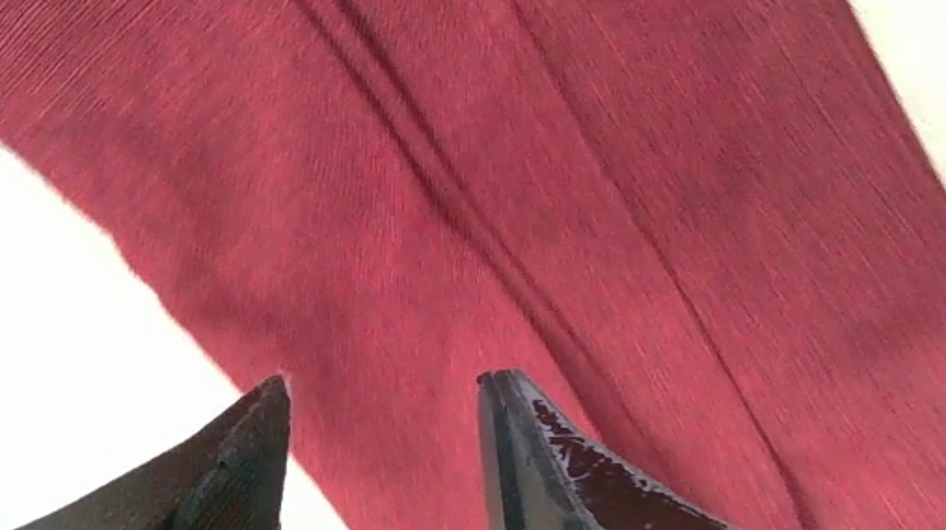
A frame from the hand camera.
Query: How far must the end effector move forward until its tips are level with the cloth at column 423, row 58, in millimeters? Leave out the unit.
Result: 57
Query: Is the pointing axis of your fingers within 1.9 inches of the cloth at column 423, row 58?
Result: yes
